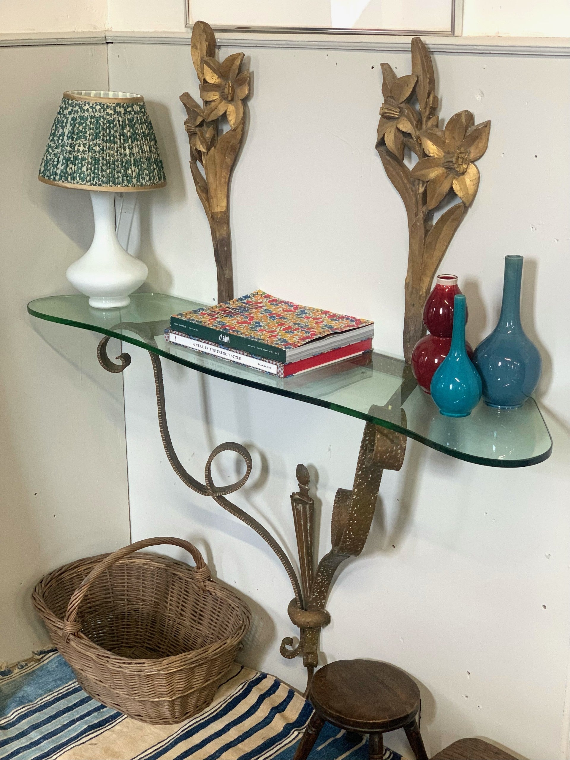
direct distance the floral patterned book at [272, 327]–the turquoise bottle vase at [509, 349] (metres) = 0.5
the carved wooden flower sculpture at [426, 174] observed depth (metres) = 2.0
camera-to-red book at [270, 363] distance (metres) = 2.1
range to the turquoise bottle vase at [509, 349] (metres) = 1.9
pixel [12, 373] distance to camera (metres) = 2.5
camera range to the wicker basket at [144, 629] (metres) = 2.7
